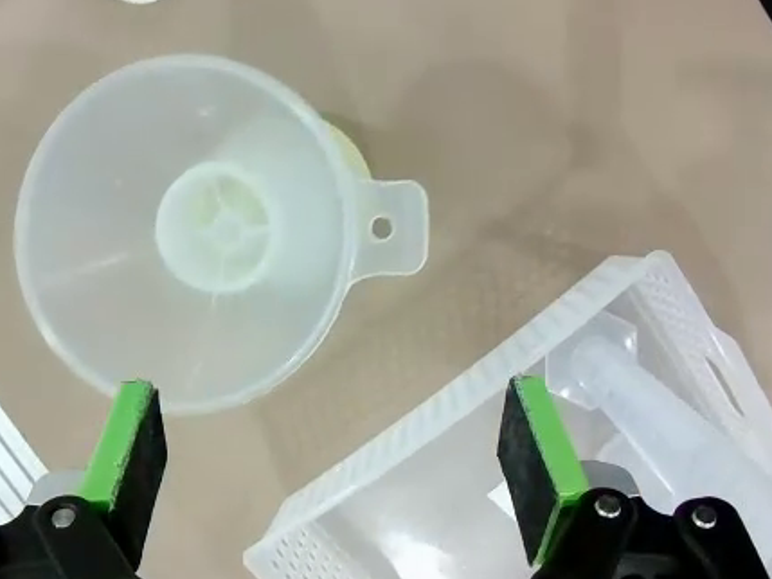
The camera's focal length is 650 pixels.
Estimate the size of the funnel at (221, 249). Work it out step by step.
Real size ≈ 9.6 cm
Edge pixels: (90, 89), (308, 355)
Size in pixels = √((308 − 90)² + (355 − 89)²) = 344 px
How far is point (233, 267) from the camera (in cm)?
23.0
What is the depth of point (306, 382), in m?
0.402
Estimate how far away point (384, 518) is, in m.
0.405
